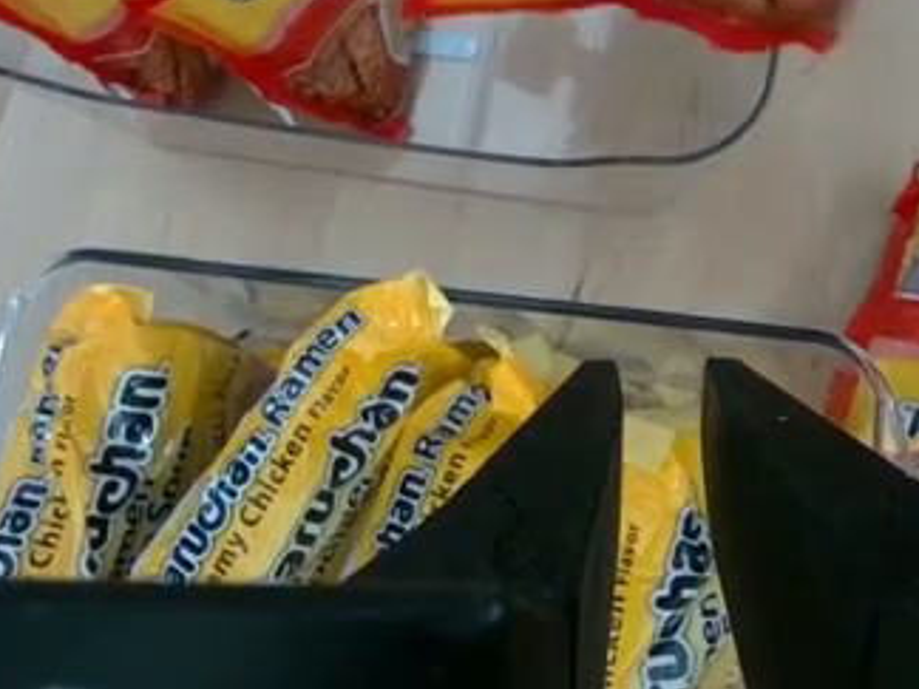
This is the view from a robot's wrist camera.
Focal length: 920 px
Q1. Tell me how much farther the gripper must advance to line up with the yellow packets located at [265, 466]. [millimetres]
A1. 99 millimetres

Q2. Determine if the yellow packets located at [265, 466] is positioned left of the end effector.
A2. yep

